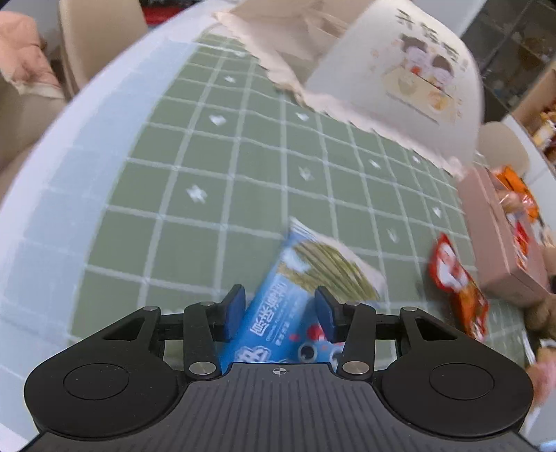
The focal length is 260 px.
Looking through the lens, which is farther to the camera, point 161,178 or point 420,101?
point 420,101

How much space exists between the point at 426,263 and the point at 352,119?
8.85 inches

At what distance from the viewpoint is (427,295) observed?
0.757ft

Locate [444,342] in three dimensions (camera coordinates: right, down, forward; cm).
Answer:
(5.1, 3.5, 6.3)

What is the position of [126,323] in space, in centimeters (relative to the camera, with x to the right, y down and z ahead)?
(-5.4, 3.3, 7.6)

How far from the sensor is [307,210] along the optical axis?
0.23 meters

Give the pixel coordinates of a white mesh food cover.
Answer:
(400, 70)

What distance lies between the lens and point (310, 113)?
12.41 inches

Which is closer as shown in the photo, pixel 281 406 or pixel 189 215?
pixel 281 406

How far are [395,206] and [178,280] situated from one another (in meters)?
0.24

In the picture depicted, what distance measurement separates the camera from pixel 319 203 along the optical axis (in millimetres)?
238

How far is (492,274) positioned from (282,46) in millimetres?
526

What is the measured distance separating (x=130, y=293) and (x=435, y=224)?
0.34 meters

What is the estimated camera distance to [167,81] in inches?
10.31

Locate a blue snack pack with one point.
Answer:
[302,296]

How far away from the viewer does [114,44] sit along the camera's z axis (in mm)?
547

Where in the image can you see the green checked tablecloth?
[209,167]

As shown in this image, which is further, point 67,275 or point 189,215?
point 189,215

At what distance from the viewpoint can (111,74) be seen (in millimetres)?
240

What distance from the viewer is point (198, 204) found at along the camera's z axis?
0.20 m
